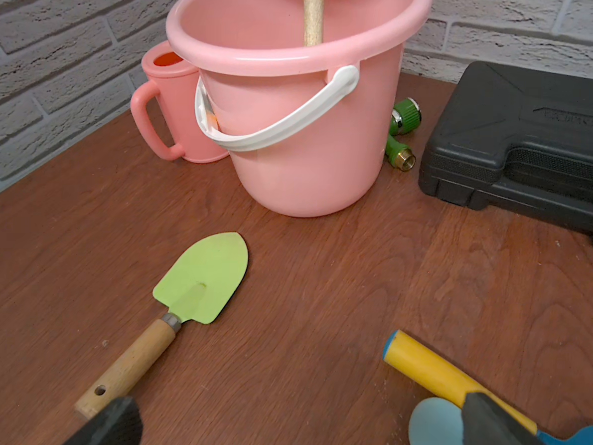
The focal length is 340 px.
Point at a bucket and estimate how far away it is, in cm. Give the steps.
Pixel: (293, 105)
Endpoints: (167, 34), (393, 104)
Apparent size = sqrt((393 - 167)^2 + (104 - 34)^2) = 237 px
Actual size: about 19.0 cm
Distance from the camera = focal length * actual size / apparent size = 340 * 19.0 / 237 = 27.3 cm
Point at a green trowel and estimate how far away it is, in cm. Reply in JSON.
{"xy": [196, 288], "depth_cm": 32.9}
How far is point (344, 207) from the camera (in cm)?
36.5
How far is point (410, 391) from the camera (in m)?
0.253
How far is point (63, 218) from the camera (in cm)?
42.1
